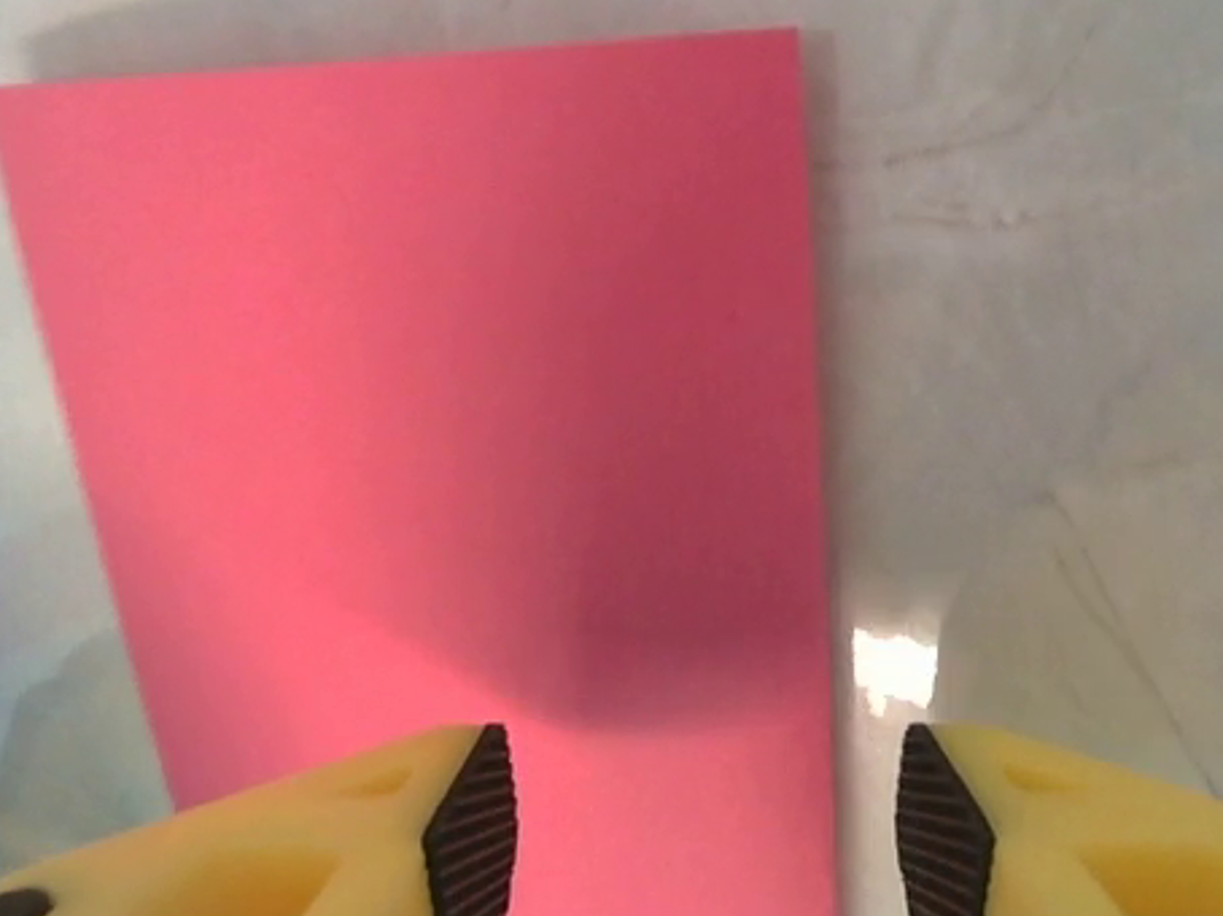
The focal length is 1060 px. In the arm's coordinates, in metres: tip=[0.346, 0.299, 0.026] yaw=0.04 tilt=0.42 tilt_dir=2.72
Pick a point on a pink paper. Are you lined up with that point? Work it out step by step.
Pink paper: at (435, 346)
Spot straight below the gripper: (753, 698)
Gap right in the image ≈ -0.033 m
Gap up in the image ≈ 0.033 m
Image right, in the arm's axes = (cos(yaw), sin(yaw)) = (cos(0.04), sin(0.04)) = (0.999, 0.040)
Image up, in the arm's axes = (-sin(yaw), cos(yaw)) = (-0.040, 0.999)
Move = gap right × image right + gap up × image up = -0.033 × (0.999, 0.040) + 0.033 × (-0.040, 0.999) = (-0.034, 0.032) m
Goal = tip + move = (0.346, 0.299) + (-0.034, 0.032) = (0.312, 0.331) m
Length of the move = √((-0.034)² + 0.032²) = 0.047 m
Lined up (within 0.02 m)? 0.047 ≥ 0.02, so no
